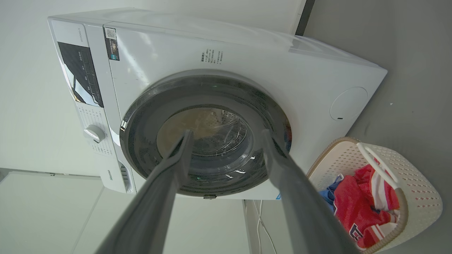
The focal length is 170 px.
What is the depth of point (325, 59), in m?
0.420
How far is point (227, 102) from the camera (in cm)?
42.1
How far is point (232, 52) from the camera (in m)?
0.391
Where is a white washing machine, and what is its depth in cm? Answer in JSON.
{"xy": [170, 73], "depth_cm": 40.9}
